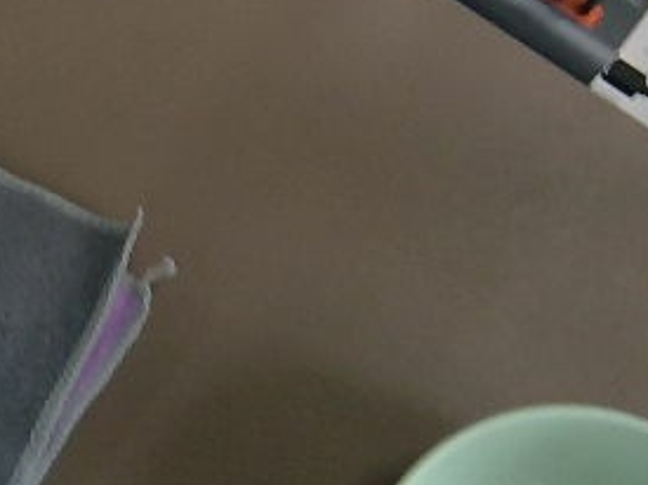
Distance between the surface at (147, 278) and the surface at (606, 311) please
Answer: 17.8cm
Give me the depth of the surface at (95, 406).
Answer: 40.0cm
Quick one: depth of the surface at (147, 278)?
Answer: 41.5cm
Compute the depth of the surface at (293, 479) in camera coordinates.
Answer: 40.2cm
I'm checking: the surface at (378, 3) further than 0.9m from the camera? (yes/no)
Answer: No
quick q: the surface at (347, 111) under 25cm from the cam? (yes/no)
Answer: No
